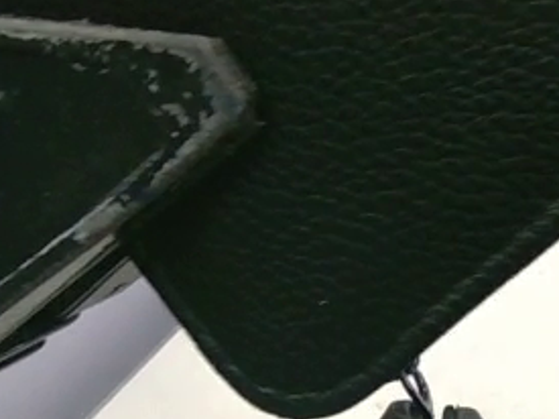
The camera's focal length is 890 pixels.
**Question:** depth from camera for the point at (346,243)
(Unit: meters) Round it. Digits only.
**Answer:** 0.12

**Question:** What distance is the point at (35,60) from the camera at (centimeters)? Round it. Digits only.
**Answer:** 13

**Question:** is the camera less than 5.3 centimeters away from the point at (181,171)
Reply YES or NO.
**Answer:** NO

